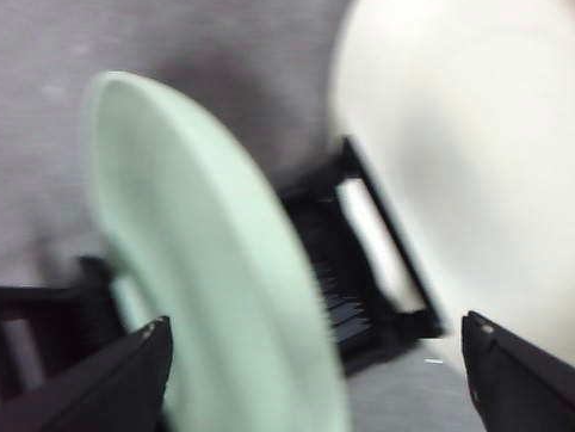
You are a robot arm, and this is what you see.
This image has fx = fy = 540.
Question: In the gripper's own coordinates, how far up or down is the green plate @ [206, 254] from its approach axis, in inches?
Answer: You'd move 0.8 in down.

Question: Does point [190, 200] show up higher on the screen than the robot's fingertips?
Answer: Yes.

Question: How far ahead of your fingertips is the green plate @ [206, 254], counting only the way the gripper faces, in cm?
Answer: I'd say 9.3 cm.

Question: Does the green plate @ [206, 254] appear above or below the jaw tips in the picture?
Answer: The green plate @ [206, 254] appears above the jaw tips in the picture.

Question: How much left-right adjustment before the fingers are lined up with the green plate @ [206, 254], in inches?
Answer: Approximately 1.8 in to the left.

